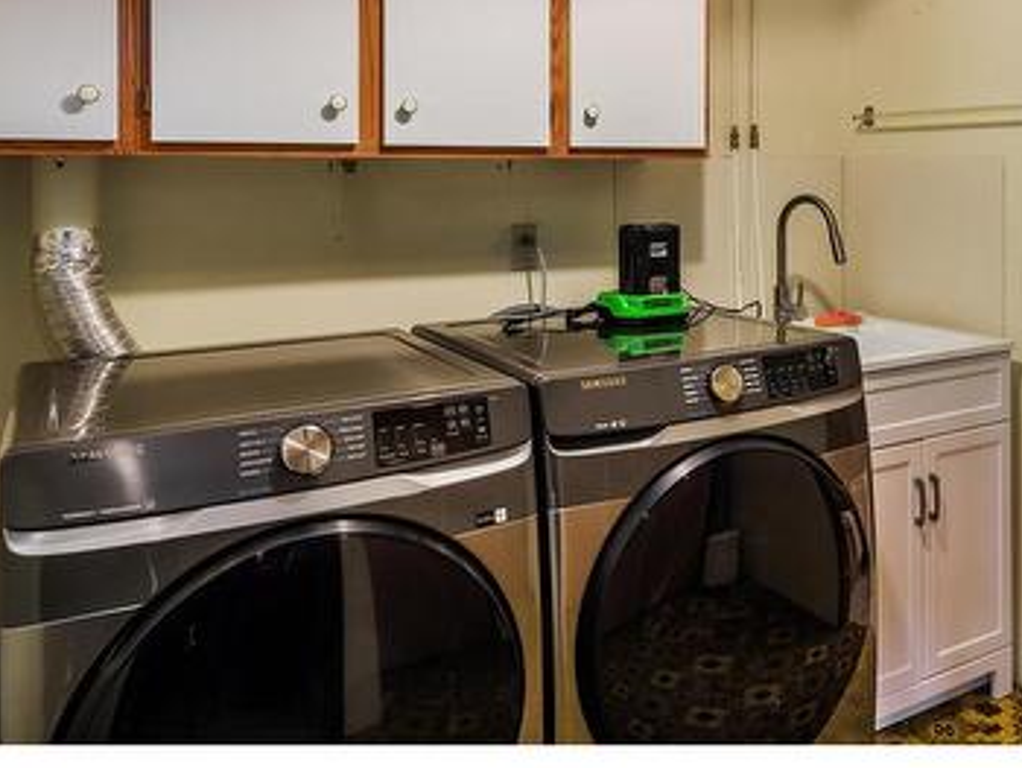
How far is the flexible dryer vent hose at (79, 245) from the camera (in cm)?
165.3
